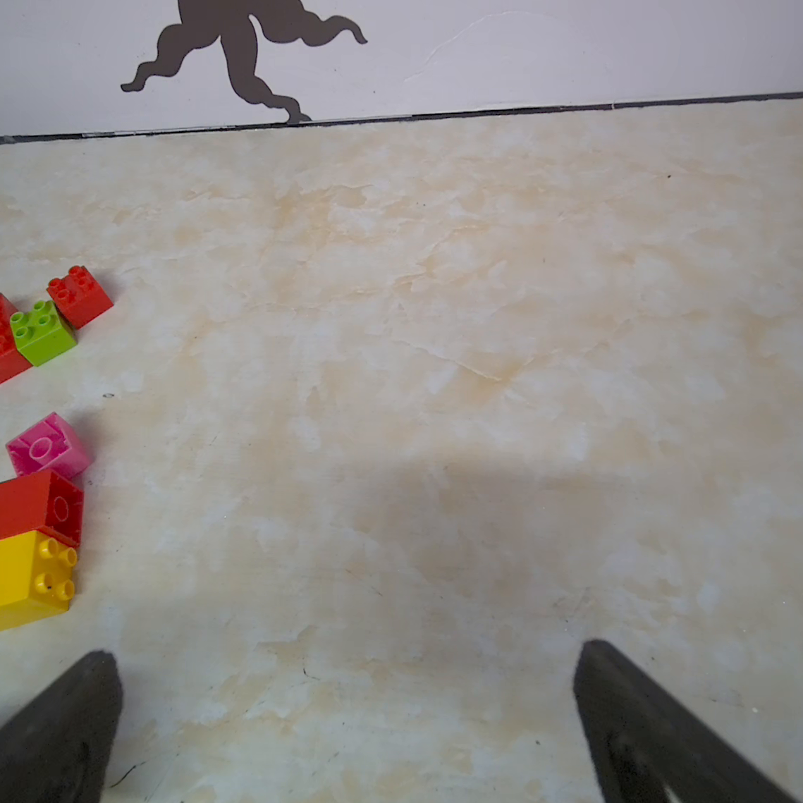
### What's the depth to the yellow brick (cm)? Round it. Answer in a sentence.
It's 23cm away.

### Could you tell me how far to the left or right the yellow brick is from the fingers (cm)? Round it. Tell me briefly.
For the yellow brick: 16cm left.

